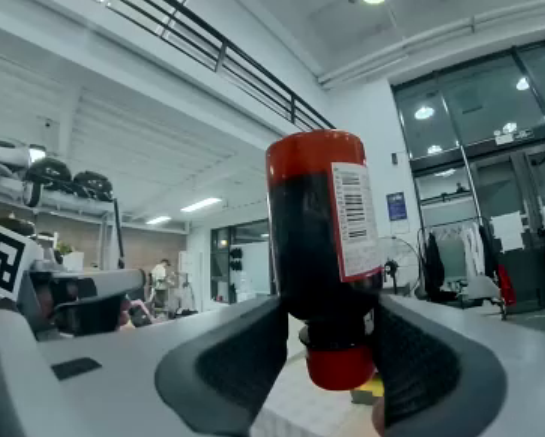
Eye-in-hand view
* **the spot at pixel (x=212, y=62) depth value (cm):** 232.1
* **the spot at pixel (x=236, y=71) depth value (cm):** 255.4
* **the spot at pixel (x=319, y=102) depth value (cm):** 419.7
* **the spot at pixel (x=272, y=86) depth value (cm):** 307.7
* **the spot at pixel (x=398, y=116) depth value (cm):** 357.4
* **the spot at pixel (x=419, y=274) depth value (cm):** 295.7
